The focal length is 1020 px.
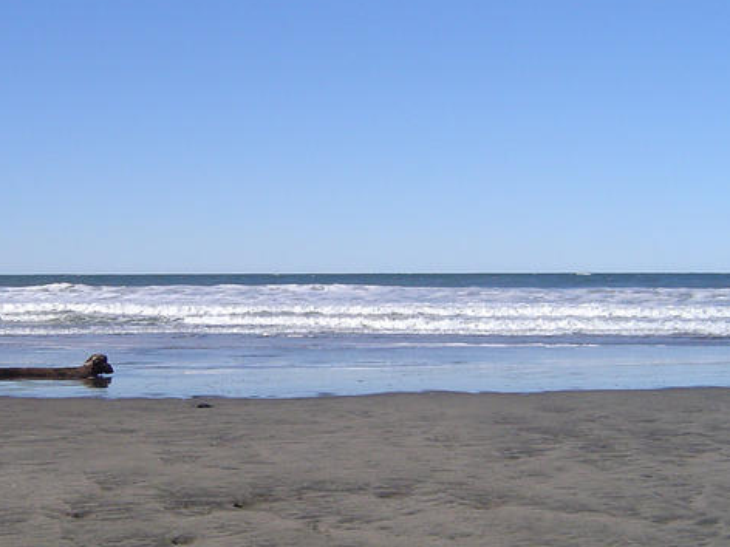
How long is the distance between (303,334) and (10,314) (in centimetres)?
1285

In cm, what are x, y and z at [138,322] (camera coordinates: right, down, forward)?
(-648, 139, 2884)

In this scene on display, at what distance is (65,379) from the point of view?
515 inches

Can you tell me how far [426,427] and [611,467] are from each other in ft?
6.95

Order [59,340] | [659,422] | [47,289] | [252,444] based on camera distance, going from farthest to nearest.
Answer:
[47,289]
[59,340]
[659,422]
[252,444]

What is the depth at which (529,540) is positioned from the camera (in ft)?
17.1

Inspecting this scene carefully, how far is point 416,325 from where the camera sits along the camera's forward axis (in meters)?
26.9

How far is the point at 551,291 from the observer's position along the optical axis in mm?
42148

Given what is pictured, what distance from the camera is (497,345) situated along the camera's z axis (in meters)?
20.5

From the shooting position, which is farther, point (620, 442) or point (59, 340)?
point (59, 340)

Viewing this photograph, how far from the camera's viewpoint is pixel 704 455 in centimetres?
800

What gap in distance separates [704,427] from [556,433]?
153 centimetres

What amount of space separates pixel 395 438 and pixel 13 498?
350 centimetres

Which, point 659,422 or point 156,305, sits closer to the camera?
point 659,422

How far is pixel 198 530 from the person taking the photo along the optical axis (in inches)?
206

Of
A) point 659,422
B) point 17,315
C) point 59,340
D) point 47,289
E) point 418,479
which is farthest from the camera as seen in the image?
point 47,289

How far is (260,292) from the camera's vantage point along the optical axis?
42.3 metres

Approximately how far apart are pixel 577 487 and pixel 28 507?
3417 mm

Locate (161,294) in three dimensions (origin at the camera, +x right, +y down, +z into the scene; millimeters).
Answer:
(-7872, 800, 39159)

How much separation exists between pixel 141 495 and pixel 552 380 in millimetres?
8487

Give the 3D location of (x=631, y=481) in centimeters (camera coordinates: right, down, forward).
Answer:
(175, 138, 687)

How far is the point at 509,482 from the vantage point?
22.0ft

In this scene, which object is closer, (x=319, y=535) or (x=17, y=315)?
(x=319, y=535)
